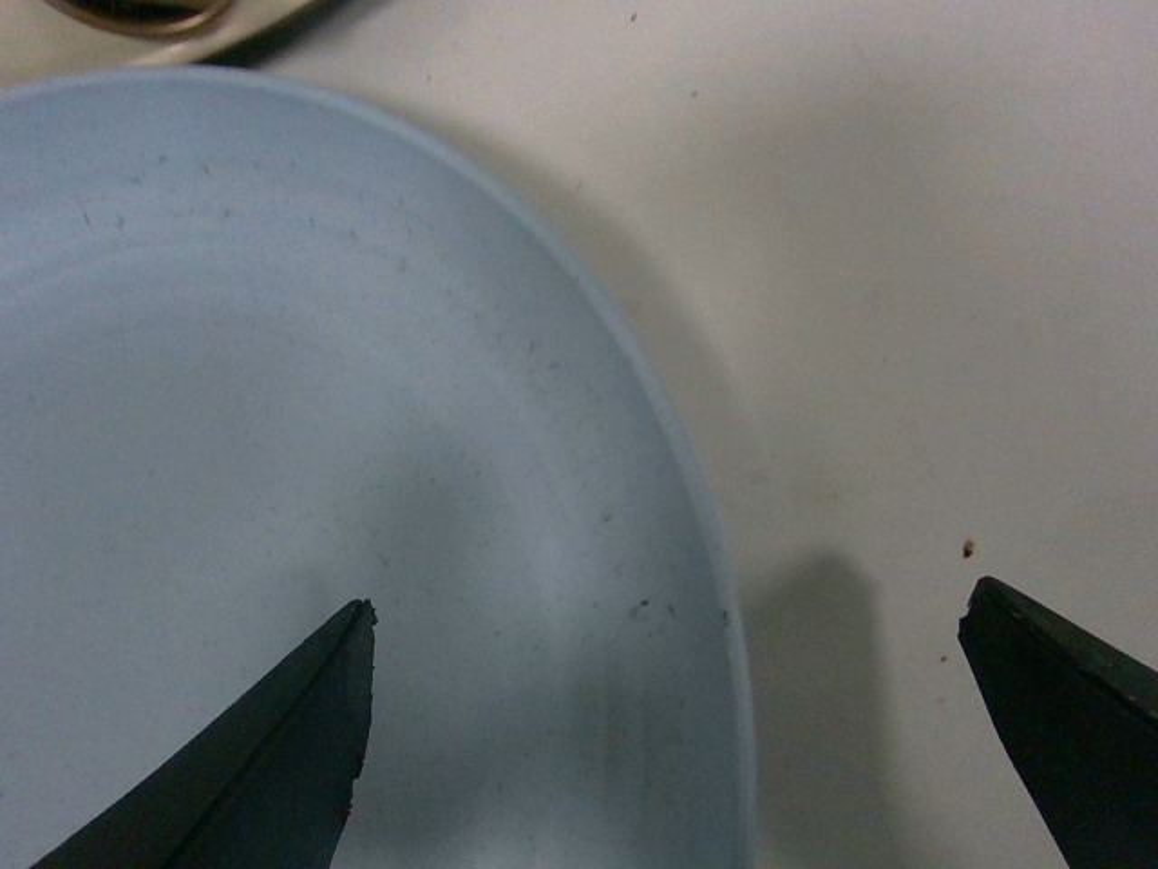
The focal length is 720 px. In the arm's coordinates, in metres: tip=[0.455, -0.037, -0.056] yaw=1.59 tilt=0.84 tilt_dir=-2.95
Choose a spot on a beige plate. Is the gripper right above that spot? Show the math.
Beige plate: pixel (42, 40)
Spot straight below the gripper: (640, 607)
Gap right in the image ≈ -0.110 m
Gap up in the image ≈ 0.103 m
Image right, in the arm's axes = (cos(yaw), sin(yaw)) = (cos(1.59), sin(1.59)) = (-0.019, 1.000)
Image up, in the arm's axes = (-sin(yaw), cos(yaw)) = (-1.000, -0.019)
Move = gap right × image right + gap up × image up = -0.110 × (-0.019, 1.000) + 0.103 × (-1.000, -0.019) = (-0.101, -0.112) m
Goal = tip + move = (0.455, -0.037) + (-0.101, -0.112) = (0.354, -0.149) m
Length of the move = √((-0.101)² + (-0.112)²) = 0.151 m
Lined up (within 0.02 m)? 0.151 ≥ 0.02, so no
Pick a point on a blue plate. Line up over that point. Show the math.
Blue plate: pixel (312, 375)
Spot straight below the gripper: (640, 607)
Gap right in the image ≈ -0.062 m
Gap up in the image ≈ 0.043 m
Image right, in the arm's axes = (cos(yaw), sin(yaw)) = (cos(1.59), sin(1.59)) = (-0.019, 1.000)
Image up, in the arm's axes = (-sin(yaw), cos(yaw)) = (-1.000, -0.019)
Move = gap right × image right + gap up × image up = -0.062 × (-0.019, 1.000) + 0.043 × (-1.000, -0.019) = (-0.042, -0.063) m
Goal = tip + move = (0.455, -0.037) + (-0.042, -0.063) = (0.413, -0.100) m
Length of the move = √((-0.042)² + (-0.063)²) = 0.076 m
Lined up already (within 0.02 m)? 0.076 ≥ 0.02, so no
